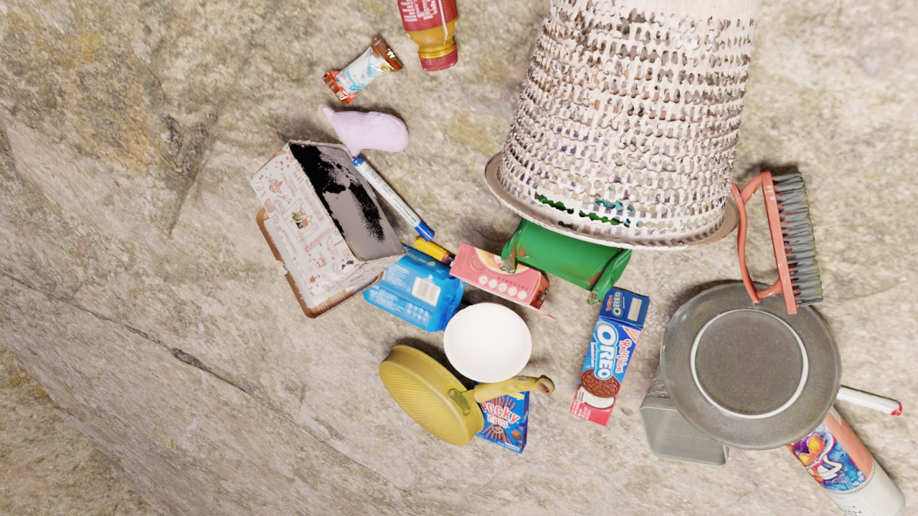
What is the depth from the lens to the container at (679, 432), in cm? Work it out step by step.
Opposite edges: (652, 378), (725, 463)
Actual size across the line of sight: about 13.4 cm
Size in the image = sqrt((725 - 652)^2 + (463 - 378)^2) = 112 px
Focal length: about 660 px
Depth = focal length * actual size / size in the image = 660 * 13.4 / 112 = 79.0 cm
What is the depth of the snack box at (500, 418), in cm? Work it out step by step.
Opposite edges: (517, 392), (517, 452)
Actual size across the line of sight: about 9.6 cm
Size in the image = 452 - 392 = 60 px
Depth = focal length * actual size / size in the image = 660 * 9.6 / 60 = 105.6 cm
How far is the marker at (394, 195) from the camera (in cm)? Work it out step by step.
Opposite edges: (354, 158), (431, 239)
Actual size across the line of sight: about 14.9 cm
Size in the image = sqrt((431 - 354)^2 + (239 - 158)^2) = 112 px
Depth = focal length * actual size / size in the image = 660 * 14.9 / 112 = 87.8 cm
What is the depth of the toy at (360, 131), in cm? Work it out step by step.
Opposite edges: (328, 121), (407, 130)
Actual size across the line of sight: about 9.9 cm
Size in the image = sqrt((407 - 328)^2 + (130 - 121)^2) = 80 px
Depth = focal length * actual size / size in the image = 660 * 9.9 / 80 = 81.7 cm
